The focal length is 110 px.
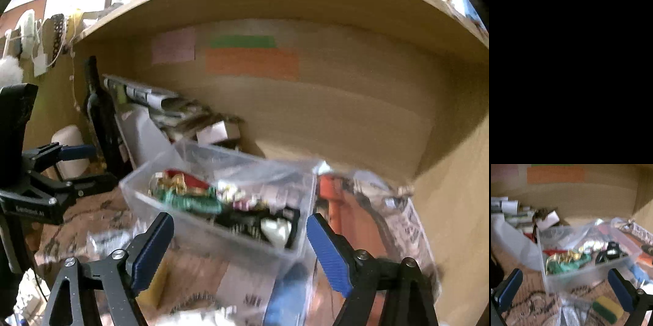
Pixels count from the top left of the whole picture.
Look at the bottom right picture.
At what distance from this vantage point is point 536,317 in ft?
0.541

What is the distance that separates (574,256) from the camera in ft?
0.730

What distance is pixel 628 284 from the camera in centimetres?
7.6

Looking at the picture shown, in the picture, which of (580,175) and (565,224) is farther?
(565,224)

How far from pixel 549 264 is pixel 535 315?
4.65 inches

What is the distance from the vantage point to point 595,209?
0.430 metres

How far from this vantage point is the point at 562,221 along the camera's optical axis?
1.363ft

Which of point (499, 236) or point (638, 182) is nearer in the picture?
point (499, 236)

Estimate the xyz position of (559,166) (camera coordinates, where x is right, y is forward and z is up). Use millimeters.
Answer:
(-39, 279, 263)

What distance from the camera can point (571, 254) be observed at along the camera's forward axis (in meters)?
0.223

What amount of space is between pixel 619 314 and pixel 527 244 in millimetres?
284

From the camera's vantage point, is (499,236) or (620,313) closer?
(620,313)

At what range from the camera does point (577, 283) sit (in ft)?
0.697

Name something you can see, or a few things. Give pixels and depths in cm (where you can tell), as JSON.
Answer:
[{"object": "black strap", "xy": [610, 250], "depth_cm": 25.2}, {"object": "red cloth", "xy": [553, 251]}, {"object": "yellow-green sponge", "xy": [608, 308]}, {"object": "floral scrunchie", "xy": [591, 246], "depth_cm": 25.0}, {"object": "clear plastic bin", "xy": [582, 276]}]

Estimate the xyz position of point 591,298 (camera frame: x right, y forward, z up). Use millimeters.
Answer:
(46, 214, -121)

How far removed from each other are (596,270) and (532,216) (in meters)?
0.212

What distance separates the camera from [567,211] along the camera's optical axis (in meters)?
0.398

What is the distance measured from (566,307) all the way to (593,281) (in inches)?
3.38
